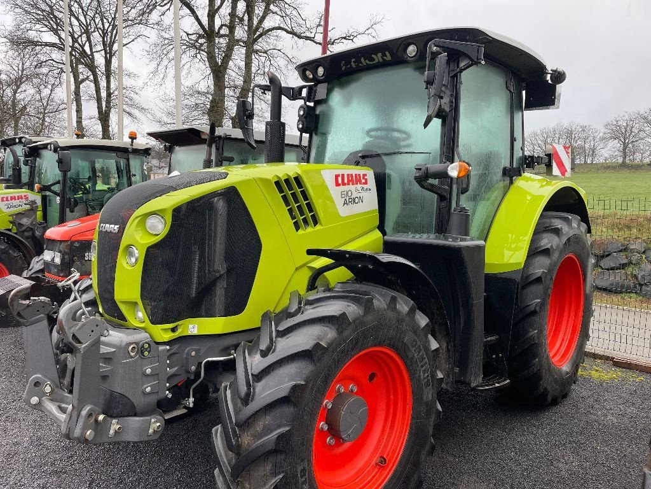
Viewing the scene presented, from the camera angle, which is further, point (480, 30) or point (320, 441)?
point (480, 30)

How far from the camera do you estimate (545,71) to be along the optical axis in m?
3.58

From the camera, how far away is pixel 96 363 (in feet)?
6.69

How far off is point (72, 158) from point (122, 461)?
5.91 meters

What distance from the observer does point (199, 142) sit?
852 centimetres

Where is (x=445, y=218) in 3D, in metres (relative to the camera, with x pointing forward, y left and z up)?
(2.89, -0.71, 0.16)

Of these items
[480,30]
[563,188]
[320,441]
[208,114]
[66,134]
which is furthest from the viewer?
[66,134]

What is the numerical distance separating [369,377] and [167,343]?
0.97 meters

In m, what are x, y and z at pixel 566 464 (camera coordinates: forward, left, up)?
(2.90, -1.42, -1.30)

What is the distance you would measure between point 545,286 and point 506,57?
1554 millimetres

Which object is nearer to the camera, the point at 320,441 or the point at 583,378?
the point at 320,441

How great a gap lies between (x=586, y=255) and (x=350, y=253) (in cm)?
247

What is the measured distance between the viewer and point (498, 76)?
11.1ft

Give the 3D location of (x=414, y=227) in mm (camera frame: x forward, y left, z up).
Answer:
(3045, -555, 105)

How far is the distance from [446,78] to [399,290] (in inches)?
44.6

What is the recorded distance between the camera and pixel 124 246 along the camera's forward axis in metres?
2.23

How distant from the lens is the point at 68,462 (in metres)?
2.93

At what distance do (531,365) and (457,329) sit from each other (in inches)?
32.7

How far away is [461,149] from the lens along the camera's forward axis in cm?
302

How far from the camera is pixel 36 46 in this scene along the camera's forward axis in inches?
790

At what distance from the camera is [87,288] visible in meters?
2.91

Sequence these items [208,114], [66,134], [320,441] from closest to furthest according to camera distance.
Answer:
1. [320,441]
2. [208,114]
3. [66,134]
